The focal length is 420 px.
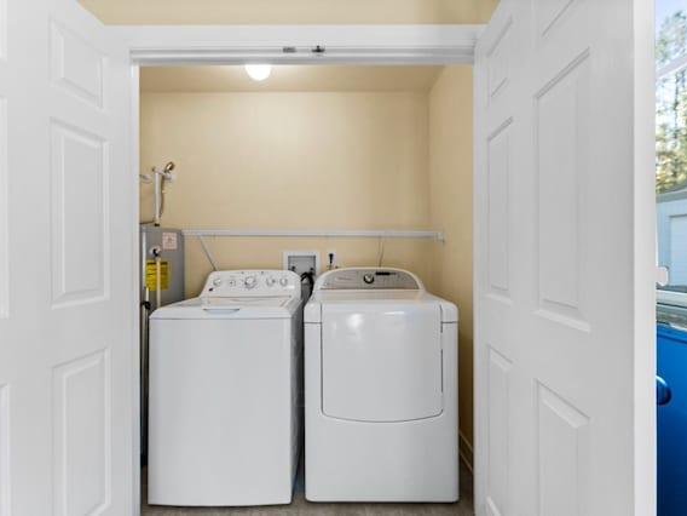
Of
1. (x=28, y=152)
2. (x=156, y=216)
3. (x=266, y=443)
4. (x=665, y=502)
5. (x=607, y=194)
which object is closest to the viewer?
(x=607, y=194)

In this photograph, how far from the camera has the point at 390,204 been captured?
2.92 m

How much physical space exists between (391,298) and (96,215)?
134cm

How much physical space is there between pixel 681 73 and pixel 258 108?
234 cm

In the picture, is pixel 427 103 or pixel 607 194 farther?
pixel 427 103

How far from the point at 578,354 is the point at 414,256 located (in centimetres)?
208

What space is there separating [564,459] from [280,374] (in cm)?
117

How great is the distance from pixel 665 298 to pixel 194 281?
8.50 feet

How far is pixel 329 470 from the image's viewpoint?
1.82 m

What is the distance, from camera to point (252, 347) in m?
1.79

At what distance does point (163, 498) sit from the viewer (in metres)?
1.79

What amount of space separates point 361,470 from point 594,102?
164cm

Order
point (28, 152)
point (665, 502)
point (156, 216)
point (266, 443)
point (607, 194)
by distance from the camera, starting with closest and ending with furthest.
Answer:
1. point (607, 194)
2. point (28, 152)
3. point (665, 502)
4. point (266, 443)
5. point (156, 216)

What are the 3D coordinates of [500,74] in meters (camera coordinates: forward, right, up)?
(1.32, 0.49, 0.58)

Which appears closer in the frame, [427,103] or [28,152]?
[28,152]

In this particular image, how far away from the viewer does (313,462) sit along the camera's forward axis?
1822 mm

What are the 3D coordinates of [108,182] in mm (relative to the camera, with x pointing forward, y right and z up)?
(1414, -809, 260)

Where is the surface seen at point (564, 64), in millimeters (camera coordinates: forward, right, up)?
(904, 475, 415)

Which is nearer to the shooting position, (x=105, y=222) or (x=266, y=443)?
(x=105, y=222)

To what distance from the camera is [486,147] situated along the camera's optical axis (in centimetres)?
148

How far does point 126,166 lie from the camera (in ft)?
5.02

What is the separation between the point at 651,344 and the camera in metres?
0.69

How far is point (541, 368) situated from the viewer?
1019mm
